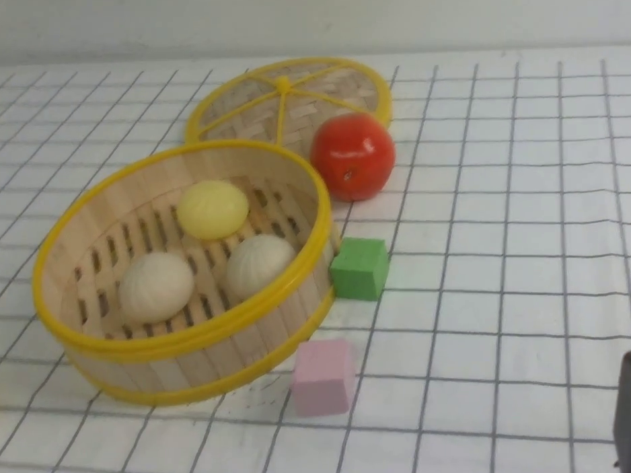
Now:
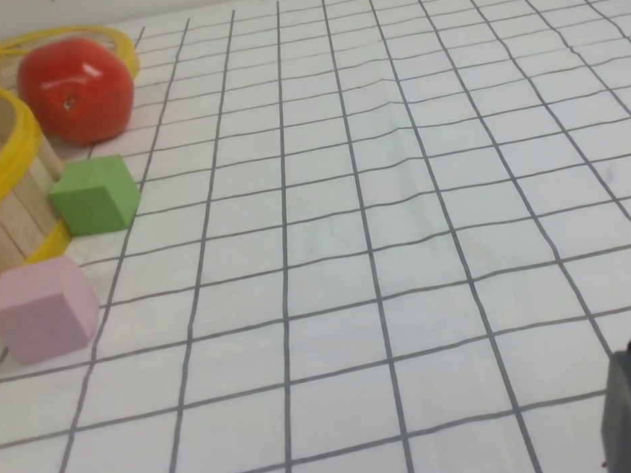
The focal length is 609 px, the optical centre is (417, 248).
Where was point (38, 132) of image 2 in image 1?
[329, 214]
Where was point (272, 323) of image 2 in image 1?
[483, 435]
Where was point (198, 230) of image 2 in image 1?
[431, 319]
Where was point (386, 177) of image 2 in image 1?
[594, 311]
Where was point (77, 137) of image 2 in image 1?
[345, 197]
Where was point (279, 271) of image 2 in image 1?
[491, 383]
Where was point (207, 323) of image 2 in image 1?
[433, 419]
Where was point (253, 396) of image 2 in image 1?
out of view
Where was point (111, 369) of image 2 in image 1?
[362, 440]
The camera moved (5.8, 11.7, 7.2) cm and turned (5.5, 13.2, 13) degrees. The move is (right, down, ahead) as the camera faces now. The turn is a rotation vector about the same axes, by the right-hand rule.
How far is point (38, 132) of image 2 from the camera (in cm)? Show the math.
Match in image 1: (329, 214)
Lens distortion: small
Corrected for the turn = (329, 214) rotated by (-5.5, -13.2, -13) degrees = (180, 311)
Disparity in y = 311 − 132 = 179 px
Pixels from centre = 311 − 248 = 63 px
Depth = (focal length × move down − pixels from centre × move ahead) ÷ disparity = (609 × 11.7 − 63 × 7.2) ÷ 179 = (7125.3 − 453.6) ÷ 179 = 6671.7 ÷ 179 = 37.3 cm
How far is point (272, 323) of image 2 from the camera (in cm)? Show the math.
Match in image 1: (483, 435)
Lens distortion: small
Corrected for the turn = (483, 435) rotated by (-5.5, -13.2, -13) degrees = (392, 495)
Disparity in y = 495 − 323 = 172 px
Pixels from centre = 495 − 248 = 247 px
Depth = (focal length × move down − pixels from centre × move ahead) ÷ disparity = (609 × 11.7 − 247 × 7.2) ÷ 172 = (7125.3 − 1778.4) ÷ 172 = 5346.9 ÷ 172 = 31.1 cm
